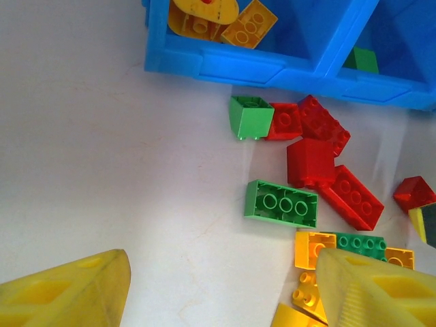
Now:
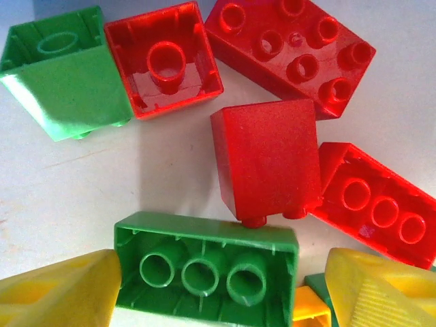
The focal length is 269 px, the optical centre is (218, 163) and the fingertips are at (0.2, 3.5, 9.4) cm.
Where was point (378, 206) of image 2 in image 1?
[353, 194]
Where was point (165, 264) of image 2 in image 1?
[272, 199]
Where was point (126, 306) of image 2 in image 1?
[258, 215]
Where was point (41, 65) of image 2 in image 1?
[250, 109]
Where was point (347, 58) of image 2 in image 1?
[341, 135]
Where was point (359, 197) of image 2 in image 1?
[346, 188]
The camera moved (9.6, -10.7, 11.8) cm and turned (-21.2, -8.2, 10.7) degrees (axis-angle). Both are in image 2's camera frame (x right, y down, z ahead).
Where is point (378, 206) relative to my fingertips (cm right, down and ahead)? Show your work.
In image 1: (353, 194)
Lens distortion: small
With the camera's turn undone = (353, 194) rotated by (21.2, 8.2, -10.7) degrees = (407, 57)
Parallax in y = 57 - 206 = -149 px
Pixels from centre = 57 - 163 = -106 px
Depth = (focal length * move down - pixels from centre * move ahead) / parallax = (269 * (-10.7) - (-106) * 11.8) / (-149) = (-2878.3 - (-1250.8)) / (-149) = -1627.5 / (-149) = 10.9 cm
Right of the camera = (x - centre x) * depth / focal length = (378 - 218) * 10.9 / 269 = 6.5 cm
Down from the camera = (y - centre y) * depth / focal length = (206 - 163) * 10.9 / 269 = 1.7 cm
From the fingertips = (right, down, depth) - fingertips = (6.5, 1.7, 10.9) - (0.2, 3.5, 9.4) = (6.3, -1.8, 1.5) cm
Would closing now pinch that exact spot? no
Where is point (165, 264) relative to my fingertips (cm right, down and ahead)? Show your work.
In image 1: (272, 199)
Lens distortion: small
With the camera's turn undone = (272, 199) rotated by (21.2, 8.2, -10.7) degrees = (312, 82)
Parallax in y = 82 - 264 = -182 px
Pixels from centre = 82 - 163 = -81 px
Depth = (focal length * move down - pixels from centre * move ahead) / parallax = (269 * (-10.7) - (-81) * 11.8) / (-182) = (-2878.3 - (-955.8)) / (-182) = -1922.5 / (-182) = 10.6 cm
Right of the camera = (x - centre x) * depth / focal length = (165 - 218) * 10.6 / 269 = -2.1 cm
Down from the camera = (y - centre y) * depth / focal length = (264 - 163) * 10.6 / 269 = 4.0 cm
From the fingertips = (right, down, depth) - fingertips = (-2.1, 4.0, 10.6) - (0.2, 3.5, 9.4) = (-2.3, 0.5, 1.2) cm
Would closing now pinch that exact spot? maybe
